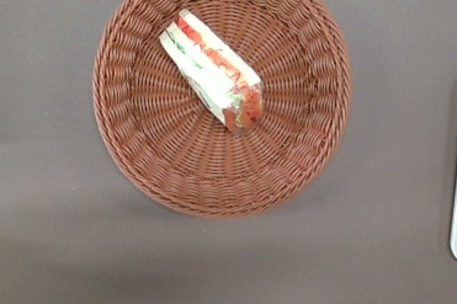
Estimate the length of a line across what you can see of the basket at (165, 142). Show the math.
Real size ≈ 29.0 cm
Edges: (94, 86), (350, 86)
Apparent size = 350 - 94 = 256 px
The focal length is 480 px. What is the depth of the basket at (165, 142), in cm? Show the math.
Depth = focal length · real size / apparent size = 480 · 29.0 / 256 = 54.4 cm
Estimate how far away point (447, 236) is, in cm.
64.7
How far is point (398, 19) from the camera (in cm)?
58.3
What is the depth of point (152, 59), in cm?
57.3
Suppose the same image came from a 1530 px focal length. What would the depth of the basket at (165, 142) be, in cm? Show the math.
Depth = focal length · real size / apparent size = 1530 · 29.0 / 256 = 173.3 cm
